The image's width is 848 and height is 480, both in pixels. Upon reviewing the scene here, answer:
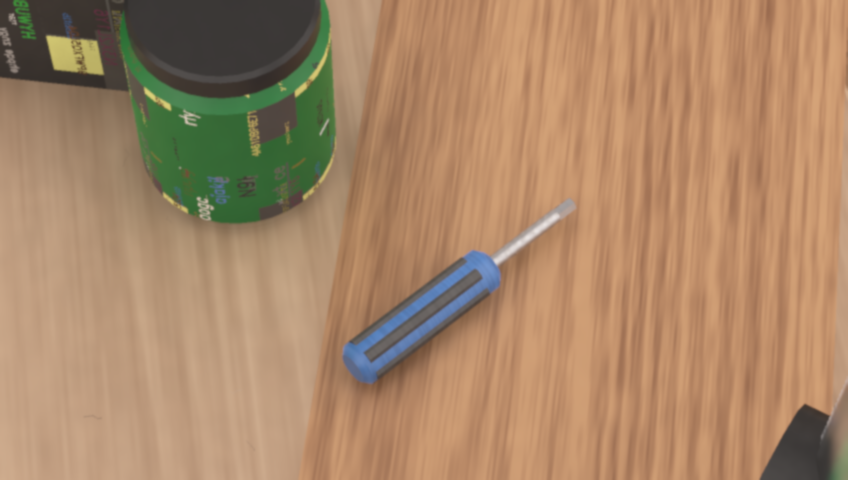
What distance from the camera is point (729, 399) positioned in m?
0.961

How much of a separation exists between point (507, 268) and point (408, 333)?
0.065m

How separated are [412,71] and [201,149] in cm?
14.0

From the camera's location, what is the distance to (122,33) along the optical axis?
3.098ft

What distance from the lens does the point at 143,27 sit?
923 mm

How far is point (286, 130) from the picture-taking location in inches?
37.40

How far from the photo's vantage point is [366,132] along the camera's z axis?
1.031m

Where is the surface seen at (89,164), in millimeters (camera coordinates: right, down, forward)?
(-154, -35, 1023)

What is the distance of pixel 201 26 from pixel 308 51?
46 millimetres

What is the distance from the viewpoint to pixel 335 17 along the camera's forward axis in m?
1.066

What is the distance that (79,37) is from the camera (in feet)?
3.311

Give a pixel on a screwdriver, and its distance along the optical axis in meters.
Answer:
[437,304], 0.960 meters

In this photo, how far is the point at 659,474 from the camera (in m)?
0.943

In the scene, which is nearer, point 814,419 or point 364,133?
point 814,419

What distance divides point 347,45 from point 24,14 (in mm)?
155

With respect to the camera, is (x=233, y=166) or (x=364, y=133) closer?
(x=233, y=166)

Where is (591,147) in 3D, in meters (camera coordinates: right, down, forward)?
(0.078, -0.043, 1.027)

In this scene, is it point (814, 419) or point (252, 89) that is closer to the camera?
point (814, 419)
